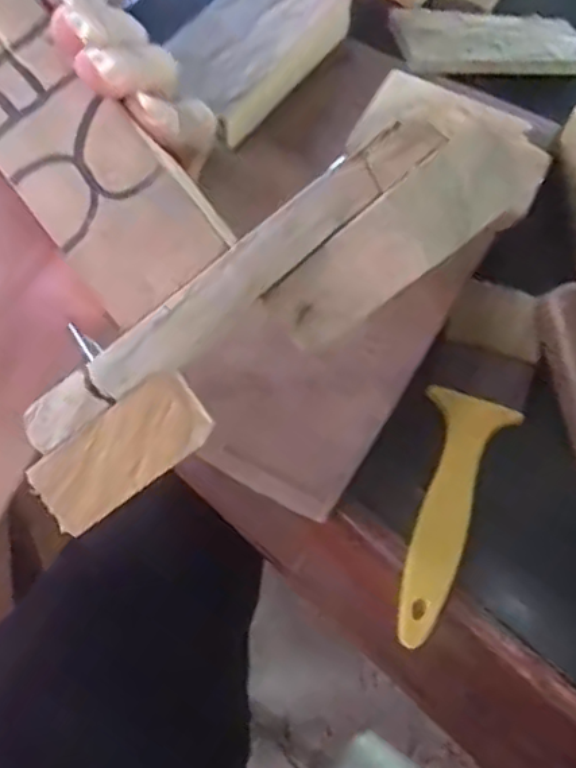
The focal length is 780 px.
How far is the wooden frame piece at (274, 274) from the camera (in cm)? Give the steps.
Opposite edges: (28, 482), (527, 124)
Actual size ~ 16.8 cm
Size in the image = sqrt((527 - 28)**2 + (482 - 124)**2) = 614 px
Depth = focal length * actual size / size in the image = 780 * 16.8 / 614 = 21.3 cm
